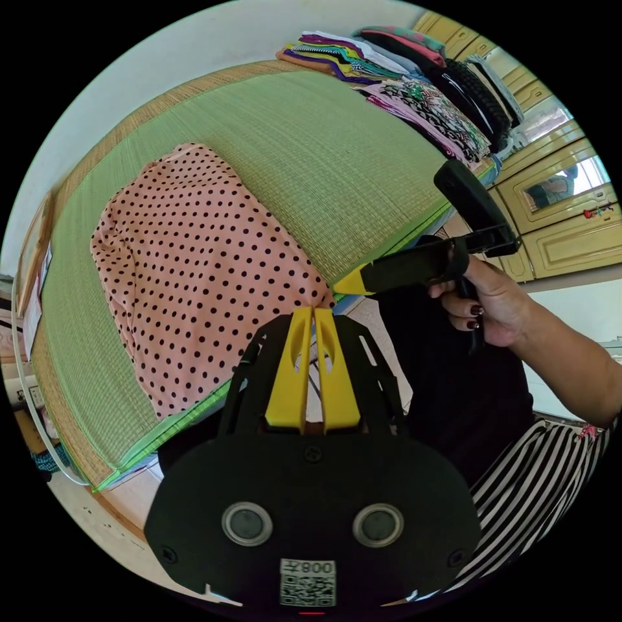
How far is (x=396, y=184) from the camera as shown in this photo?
332 mm

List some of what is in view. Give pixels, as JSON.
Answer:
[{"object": "pink polka dot t-shirt", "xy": [194, 260]}, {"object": "green woven mat", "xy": [323, 149]}]

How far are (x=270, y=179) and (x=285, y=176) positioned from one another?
2.9 cm

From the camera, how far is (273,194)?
0.878 ft

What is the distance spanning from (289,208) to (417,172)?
39.9 cm

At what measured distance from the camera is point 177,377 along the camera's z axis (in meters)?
0.197

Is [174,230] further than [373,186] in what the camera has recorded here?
No

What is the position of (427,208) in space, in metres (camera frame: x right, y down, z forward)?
(0.275, -0.265, 0.344)

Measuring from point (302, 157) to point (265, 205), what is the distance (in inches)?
6.43

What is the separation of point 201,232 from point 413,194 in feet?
1.489

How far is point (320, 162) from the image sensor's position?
0.302 metres

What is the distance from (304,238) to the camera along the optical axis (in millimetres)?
271

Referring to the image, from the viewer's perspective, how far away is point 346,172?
0.311 meters

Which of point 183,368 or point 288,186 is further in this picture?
point 288,186

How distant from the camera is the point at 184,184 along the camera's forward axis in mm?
222

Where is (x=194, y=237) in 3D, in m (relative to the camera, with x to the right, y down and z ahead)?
(-0.175, -0.118, 0.219)

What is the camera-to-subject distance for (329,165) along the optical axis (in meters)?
0.305
